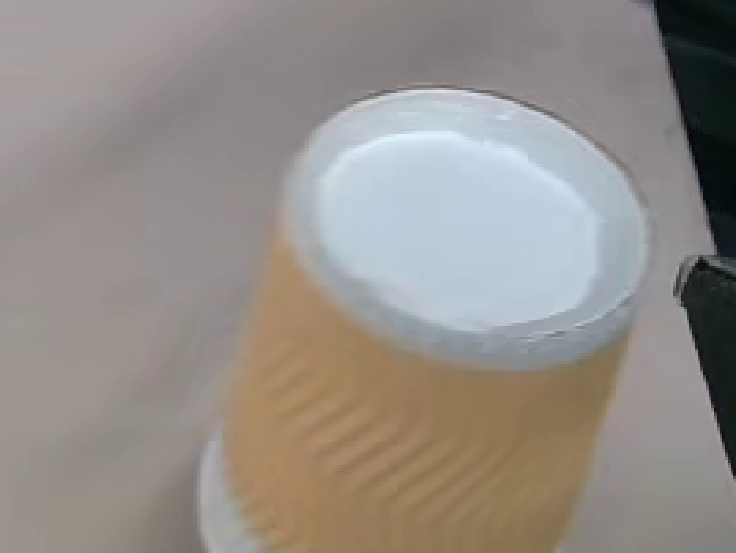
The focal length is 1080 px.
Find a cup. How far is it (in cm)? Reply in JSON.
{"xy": [444, 310], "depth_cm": 14.1}
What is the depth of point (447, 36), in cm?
45.0
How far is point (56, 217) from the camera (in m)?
0.369
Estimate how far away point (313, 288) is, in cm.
14.8
